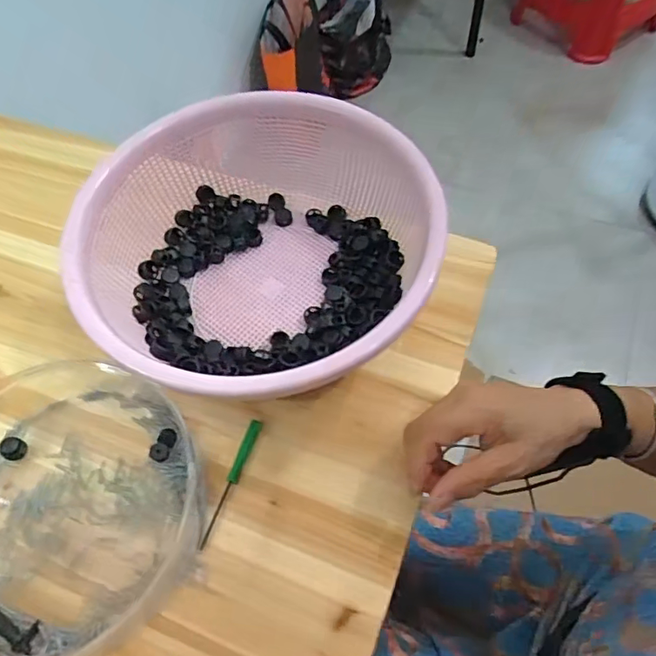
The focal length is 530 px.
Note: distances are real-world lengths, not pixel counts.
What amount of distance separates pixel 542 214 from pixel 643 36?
0.938 meters

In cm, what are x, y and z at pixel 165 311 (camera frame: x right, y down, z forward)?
(-13.9, -1.4, 45.3)

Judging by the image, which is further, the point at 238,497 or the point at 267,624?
the point at 238,497

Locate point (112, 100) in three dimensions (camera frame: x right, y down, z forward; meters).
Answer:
(-0.496, -0.524, 1.220)

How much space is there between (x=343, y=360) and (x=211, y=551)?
0.171 metres

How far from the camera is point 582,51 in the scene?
221.6cm

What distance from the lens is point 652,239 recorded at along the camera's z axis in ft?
4.858

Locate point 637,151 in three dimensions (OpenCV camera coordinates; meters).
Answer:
(0.980, -0.558, 1.678)

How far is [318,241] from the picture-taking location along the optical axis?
1.656ft

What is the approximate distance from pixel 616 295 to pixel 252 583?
4.711 feet

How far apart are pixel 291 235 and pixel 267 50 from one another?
1124mm

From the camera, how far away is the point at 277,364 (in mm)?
415

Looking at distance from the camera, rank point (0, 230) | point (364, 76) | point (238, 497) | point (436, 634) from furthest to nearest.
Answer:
point (364, 76) → point (436, 634) → point (0, 230) → point (238, 497)

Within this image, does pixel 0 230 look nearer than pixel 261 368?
No

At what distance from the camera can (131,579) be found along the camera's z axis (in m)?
0.368

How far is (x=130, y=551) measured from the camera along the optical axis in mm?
377

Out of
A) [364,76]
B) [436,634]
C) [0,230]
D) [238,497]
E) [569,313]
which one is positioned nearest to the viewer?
[238,497]

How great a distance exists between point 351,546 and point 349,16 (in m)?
2.002

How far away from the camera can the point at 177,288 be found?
0.477m

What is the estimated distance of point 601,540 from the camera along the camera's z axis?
54.7 cm

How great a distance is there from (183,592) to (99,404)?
0.541 feet

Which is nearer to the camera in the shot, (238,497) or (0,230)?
(238,497)

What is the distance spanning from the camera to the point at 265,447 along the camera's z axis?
414 mm
